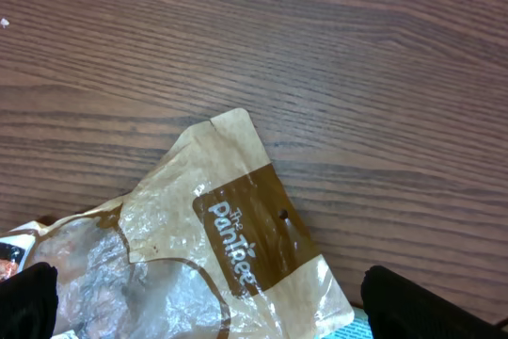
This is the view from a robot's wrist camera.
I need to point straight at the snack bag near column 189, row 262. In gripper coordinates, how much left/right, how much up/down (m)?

Move 0.018 m to the left and 0.065 m down.

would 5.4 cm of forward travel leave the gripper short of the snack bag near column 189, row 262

yes

